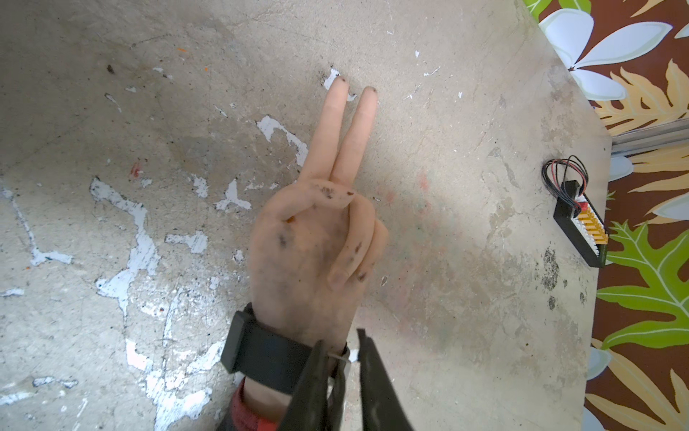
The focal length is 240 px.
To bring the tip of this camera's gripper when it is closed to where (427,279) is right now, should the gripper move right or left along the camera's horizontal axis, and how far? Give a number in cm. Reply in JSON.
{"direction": "right", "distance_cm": 8.6}

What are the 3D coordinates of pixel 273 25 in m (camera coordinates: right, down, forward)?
(-0.056, -0.141, 0.192)

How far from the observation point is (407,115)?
25.0 centimetres

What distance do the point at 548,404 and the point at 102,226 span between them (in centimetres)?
52.4

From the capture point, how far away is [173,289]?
0.153 m

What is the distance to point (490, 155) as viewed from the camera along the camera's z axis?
30.9 cm

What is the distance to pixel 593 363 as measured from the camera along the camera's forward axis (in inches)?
17.31

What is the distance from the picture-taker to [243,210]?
0.175 m

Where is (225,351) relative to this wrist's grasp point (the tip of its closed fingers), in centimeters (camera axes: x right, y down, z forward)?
(-6.3, 1.7, 3.3)

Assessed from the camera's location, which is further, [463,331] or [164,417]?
[463,331]

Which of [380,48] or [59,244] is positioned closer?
[59,244]

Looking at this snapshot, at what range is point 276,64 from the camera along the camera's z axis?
0.191 meters

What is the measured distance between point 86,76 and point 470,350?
0.387 metres

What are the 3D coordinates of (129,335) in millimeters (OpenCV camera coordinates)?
(-126, 67, 143)

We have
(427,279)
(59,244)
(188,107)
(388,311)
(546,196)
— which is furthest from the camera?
(546,196)

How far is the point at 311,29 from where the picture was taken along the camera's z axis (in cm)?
20.7

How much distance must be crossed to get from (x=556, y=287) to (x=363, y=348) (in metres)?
0.418

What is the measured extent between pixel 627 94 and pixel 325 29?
2.045ft

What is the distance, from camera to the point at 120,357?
5.52 inches

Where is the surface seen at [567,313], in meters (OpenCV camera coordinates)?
(0.345, 0.141, 0.371)

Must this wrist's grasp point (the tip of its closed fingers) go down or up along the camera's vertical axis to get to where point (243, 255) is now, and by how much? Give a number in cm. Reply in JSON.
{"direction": "up", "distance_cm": 2.4}

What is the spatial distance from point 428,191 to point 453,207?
40mm

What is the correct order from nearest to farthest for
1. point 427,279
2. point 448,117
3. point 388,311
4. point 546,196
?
point 388,311
point 427,279
point 448,117
point 546,196

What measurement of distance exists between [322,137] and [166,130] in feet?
0.333

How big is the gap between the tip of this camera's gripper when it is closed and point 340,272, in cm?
4.5

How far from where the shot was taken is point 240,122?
0.581ft
